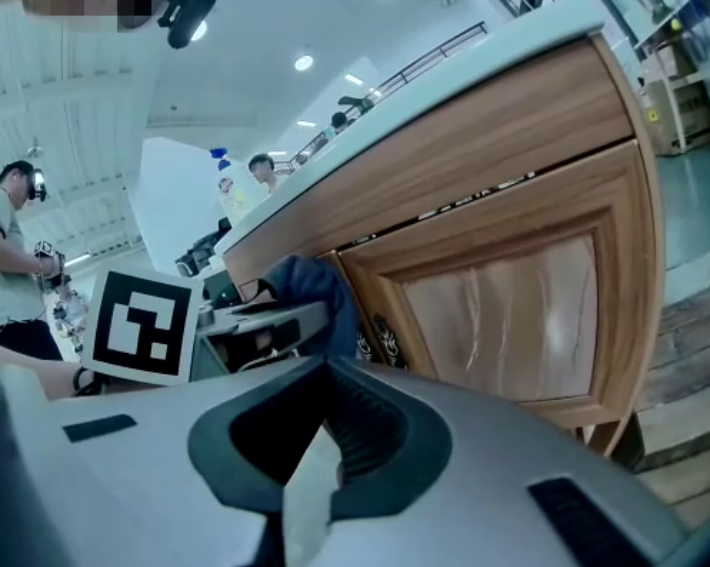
(1) Estimate the depth separation of pixel x=190, y=256 relative to the cloth near x=307, y=289. [metres]
Solution: 2.111
(2) I want to know how far pixel x=435, y=173 is from the camera. [metres]
Solution: 0.149
(3) From where the camera stands, is pixel x=450, y=177 or pixel x=339, y=230 closer?
Solution: pixel x=450, y=177
(4) Assess if pixel x=166, y=146 is at a larger distance from the camera than the panelled cabinet door near x=520, y=312. Return a boolean.
Solution: true
(5) Pixel x=293, y=187 — depth? [metres]
Solution: 0.219
(6) What's the range from the camera to pixel x=362, y=67? [metres]
Solution: 4.020
